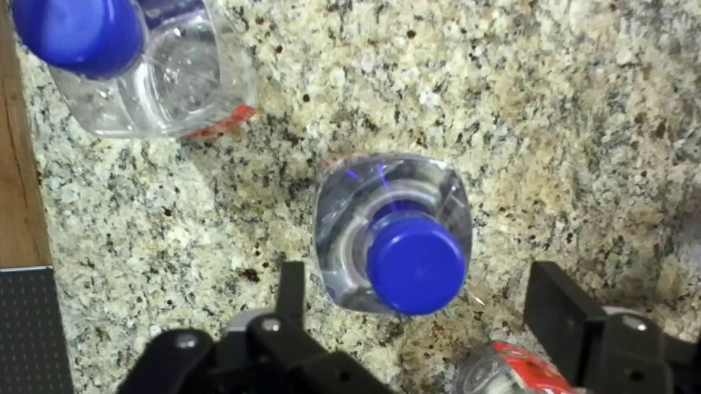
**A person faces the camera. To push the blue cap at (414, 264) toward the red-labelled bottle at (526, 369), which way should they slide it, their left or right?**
Left.

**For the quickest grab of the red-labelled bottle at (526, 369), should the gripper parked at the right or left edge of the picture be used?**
Right.

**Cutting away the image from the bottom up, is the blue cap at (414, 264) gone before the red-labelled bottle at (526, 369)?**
No.

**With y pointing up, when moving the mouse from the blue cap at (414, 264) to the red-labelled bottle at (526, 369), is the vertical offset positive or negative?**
Negative.

